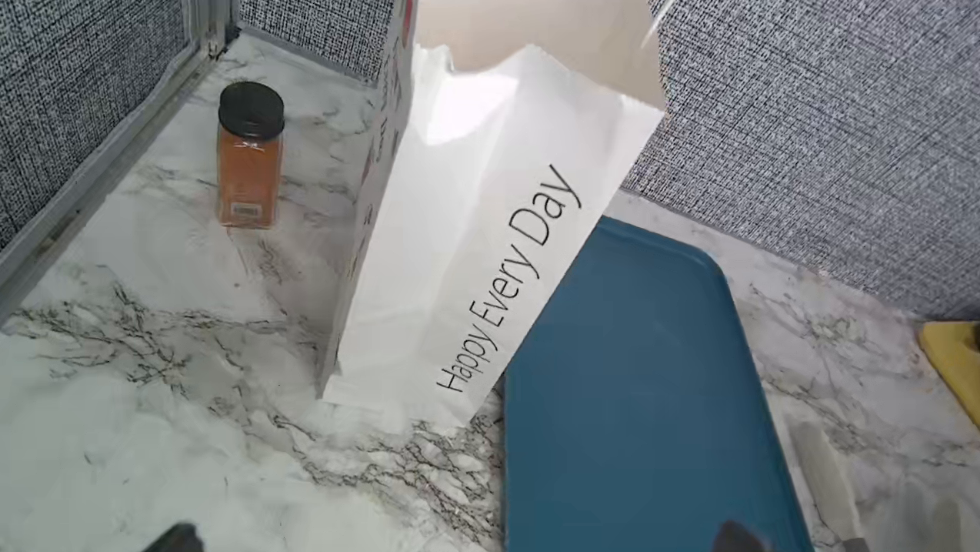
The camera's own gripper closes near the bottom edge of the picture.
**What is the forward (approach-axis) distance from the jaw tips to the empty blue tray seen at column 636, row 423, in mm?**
256 millimeters more.

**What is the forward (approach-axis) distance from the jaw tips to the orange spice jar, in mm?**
292 millimeters more.

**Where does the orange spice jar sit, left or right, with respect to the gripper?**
Left!

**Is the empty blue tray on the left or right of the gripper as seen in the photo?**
right

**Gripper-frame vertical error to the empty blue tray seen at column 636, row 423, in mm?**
It's 223 millimeters down in the gripper's frame.

